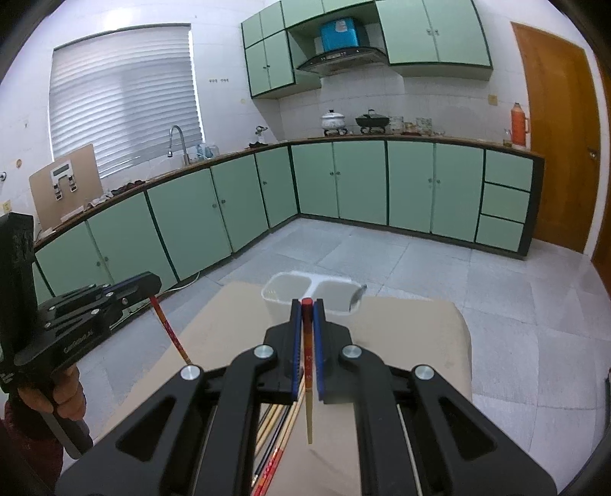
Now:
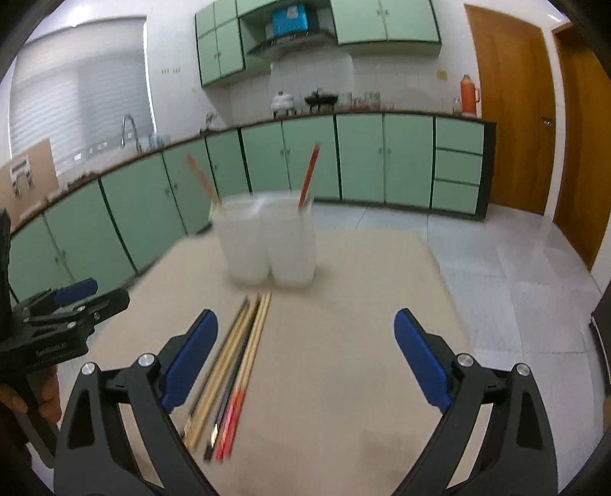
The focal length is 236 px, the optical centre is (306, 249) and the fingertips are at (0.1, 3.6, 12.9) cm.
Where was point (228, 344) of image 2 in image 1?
[273, 409]
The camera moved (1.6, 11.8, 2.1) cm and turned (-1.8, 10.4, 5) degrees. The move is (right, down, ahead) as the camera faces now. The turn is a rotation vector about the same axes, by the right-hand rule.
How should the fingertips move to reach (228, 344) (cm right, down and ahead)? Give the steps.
Match in image 1: (273, 409)
Lens distortion: too large to triangulate
Depth ~ 26.6 cm
Right of the camera ~ -9.7 cm
Down from the camera ~ 11.8 cm
Offset = (right, down, depth) - fingertips = (-9.7, 11.8, 26.6) - (0.1, 3.6, 12.9) = (-9.8, 8.2, 13.7) cm
If I closed now, would that point be between the fingertips? no
